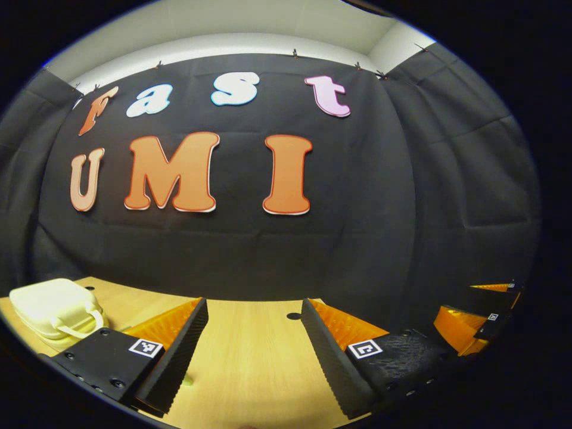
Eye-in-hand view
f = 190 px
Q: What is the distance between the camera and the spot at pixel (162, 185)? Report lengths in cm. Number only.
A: 54.8
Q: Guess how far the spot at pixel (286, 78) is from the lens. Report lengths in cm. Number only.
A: 65.9
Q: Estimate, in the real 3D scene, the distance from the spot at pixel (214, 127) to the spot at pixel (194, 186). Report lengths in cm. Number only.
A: 25.6
